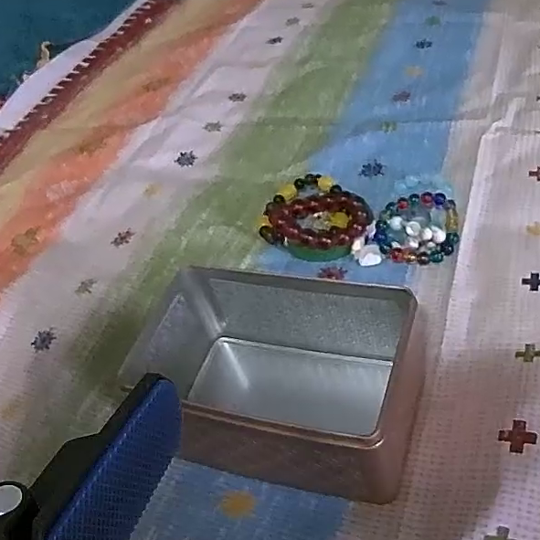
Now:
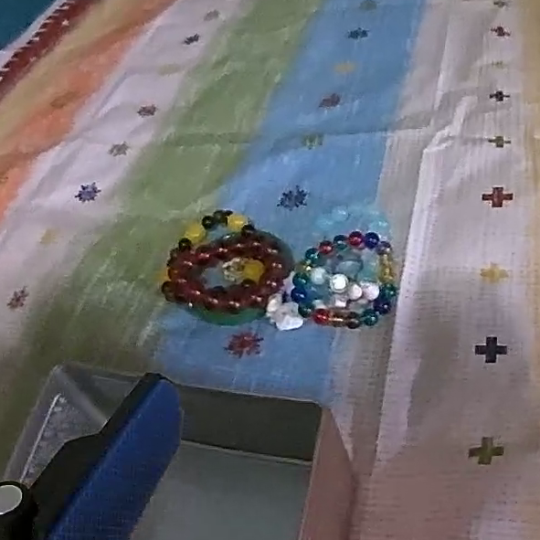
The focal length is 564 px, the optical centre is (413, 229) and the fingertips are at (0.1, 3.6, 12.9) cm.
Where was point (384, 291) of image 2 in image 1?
[450, 236]
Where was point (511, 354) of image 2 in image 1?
out of view
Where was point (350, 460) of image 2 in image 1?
[419, 361]
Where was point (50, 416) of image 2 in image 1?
[169, 315]
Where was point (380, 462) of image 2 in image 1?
[443, 362]
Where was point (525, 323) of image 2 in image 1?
out of view
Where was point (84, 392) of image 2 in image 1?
[203, 295]
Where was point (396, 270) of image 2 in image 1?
[459, 222]
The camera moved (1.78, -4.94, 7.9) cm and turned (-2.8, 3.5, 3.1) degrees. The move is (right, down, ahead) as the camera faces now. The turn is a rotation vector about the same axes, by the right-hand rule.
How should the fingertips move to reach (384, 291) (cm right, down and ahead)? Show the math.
Match in image 1: (450, 236)
Lens distortion: small
Corrected for the turn = (450, 236) rotated by (2.8, -3.5, -3.1) degrees = (415, 207)
Disparity in y = 207 - 291 = -84 px
Pixels from centre = 207 - 229 = -22 px
Depth = (focal length · move down - pixels from centre · move ahead) / disparity = (564 · (-4.94) - (-22) · 7.9) / (-84) = (-2786.16 - (-173.8)) / (-84) = -2612.36 / (-84) = 31.1 cm
Right of the camera = (x - centre x) · depth / focal length = (384 - 413) · 31.1 / 564 = -1.6 cm
Down from the camera = (y - centre y) · depth / focal length = (291 - 229) · 31.1 / 564 = 3.4 cm
From the fingertips = (right, down, depth) - fingertips = (-1.6, 3.4, 31.1) - (0.1, 3.6, 12.9) = (-1.7, -0.2, 18.2) cm
Between the fingers? no
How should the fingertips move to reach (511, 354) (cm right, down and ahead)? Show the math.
Match in image 1: out of view, so can't triangulate
Depth by eye ≈ 28.6 cm
Right of the camera ≈ 5.1 cm
Down from the camera ≈ 6.5 cm
From the fingertips = (right, down, depth) - fingertips = (5.1, 6.5, 28.6) - (0.1, 3.6, 12.9) = (5.0, 2.9, 15.7) cm
Between the fingers? no
